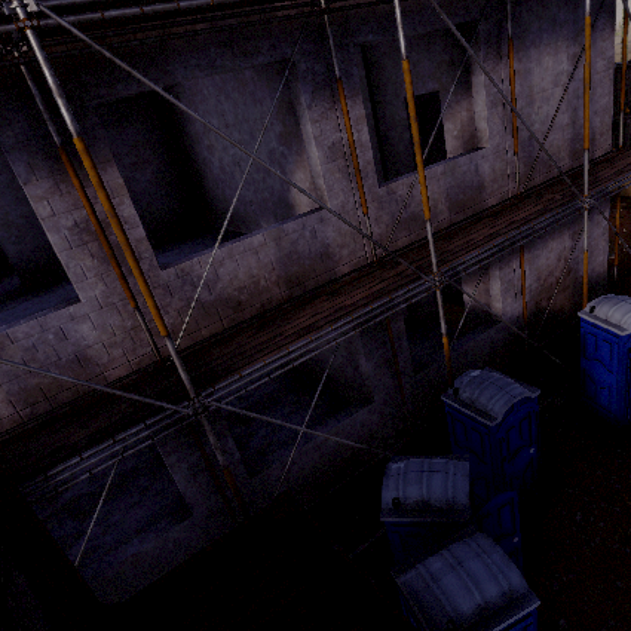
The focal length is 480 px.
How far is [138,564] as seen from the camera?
25.1ft

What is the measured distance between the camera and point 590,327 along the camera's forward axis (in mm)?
9158

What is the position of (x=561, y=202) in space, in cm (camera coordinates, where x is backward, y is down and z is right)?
(-899, -213, 474)

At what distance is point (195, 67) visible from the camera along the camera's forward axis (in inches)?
258

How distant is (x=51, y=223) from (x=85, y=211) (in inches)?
16.3

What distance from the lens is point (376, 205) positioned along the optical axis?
8.53m

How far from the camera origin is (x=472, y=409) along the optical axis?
7.52 metres

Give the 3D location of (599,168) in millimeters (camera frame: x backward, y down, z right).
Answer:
(-10606, -3291, 6428)

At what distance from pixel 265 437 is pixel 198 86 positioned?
829cm

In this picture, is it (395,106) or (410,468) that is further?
(395,106)

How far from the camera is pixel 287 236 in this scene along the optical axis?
25.4 ft

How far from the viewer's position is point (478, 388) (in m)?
7.62

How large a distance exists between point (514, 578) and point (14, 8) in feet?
22.6

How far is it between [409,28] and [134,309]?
6.33 m

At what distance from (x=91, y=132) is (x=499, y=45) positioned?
7.57m

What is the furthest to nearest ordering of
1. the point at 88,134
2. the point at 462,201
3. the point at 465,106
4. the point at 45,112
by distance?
the point at 465,106 → the point at 462,201 → the point at 88,134 → the point at 45,112

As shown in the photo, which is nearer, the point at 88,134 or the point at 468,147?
the point at 88,134

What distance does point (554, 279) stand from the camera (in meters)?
11.9

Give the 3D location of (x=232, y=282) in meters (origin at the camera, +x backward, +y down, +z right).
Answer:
(-7.44, -0.48, -1.26)

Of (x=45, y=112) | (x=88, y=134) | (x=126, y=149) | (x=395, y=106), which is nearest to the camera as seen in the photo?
(x=45, y=112)

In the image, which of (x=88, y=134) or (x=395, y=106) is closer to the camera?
(x=88, y=134)

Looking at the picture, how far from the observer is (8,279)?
15.0 m

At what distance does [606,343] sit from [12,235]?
1409 centimetres
